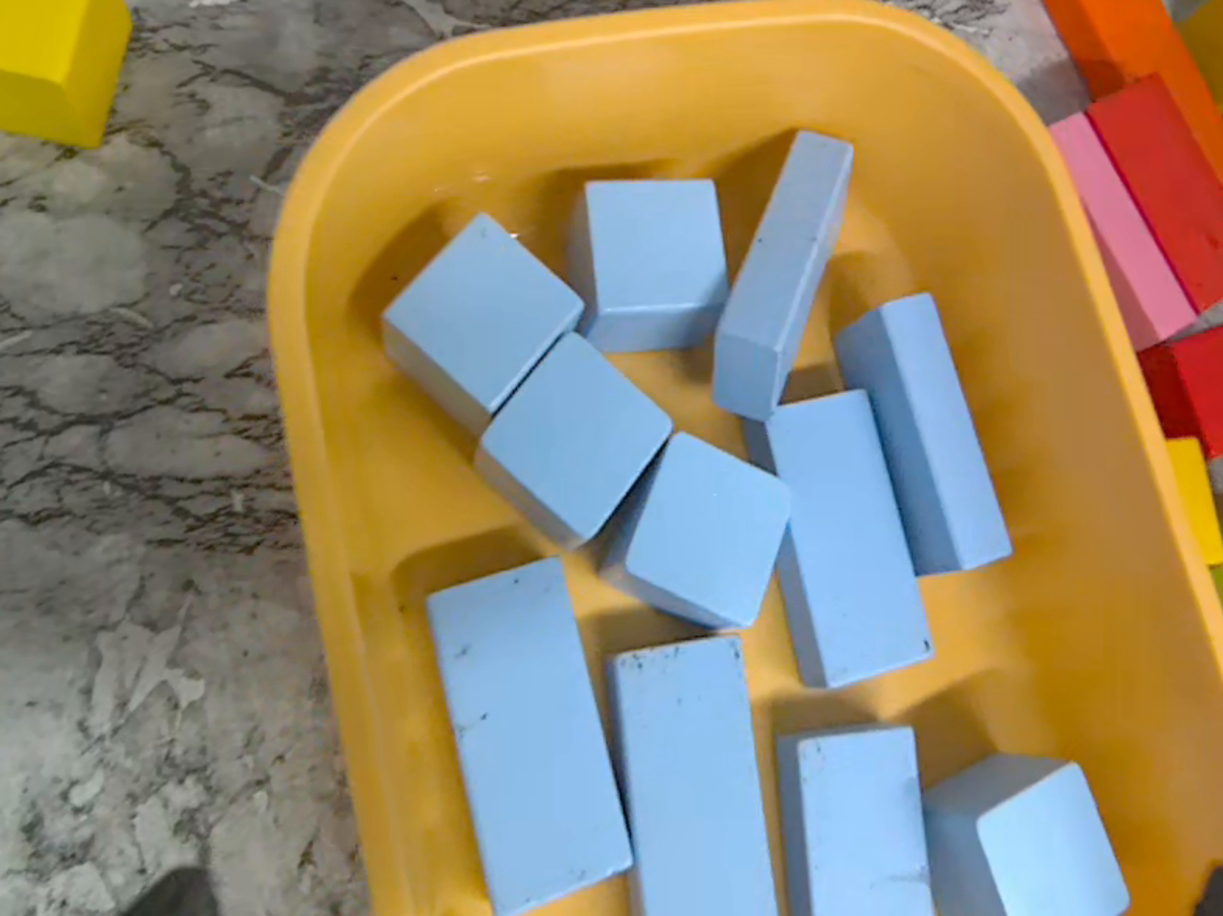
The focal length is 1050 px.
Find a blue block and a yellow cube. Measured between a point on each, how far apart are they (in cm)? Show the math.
Blue block: at (680, 687), depth ≈ 21.8 cm
Yellow cube: at (16, 31), depth ≈ 20.1 cm
Gap in the image plane ≈ 17.8 cm
Depth gap = 21.8 − 20.1 = 1.7 cm
Total distance = √(gap in the image plane² + depth gap²) = √(17.8² + 1.7²) = 17.9 cm
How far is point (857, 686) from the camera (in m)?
0.243
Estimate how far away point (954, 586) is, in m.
0.256
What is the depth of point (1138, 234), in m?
0.271
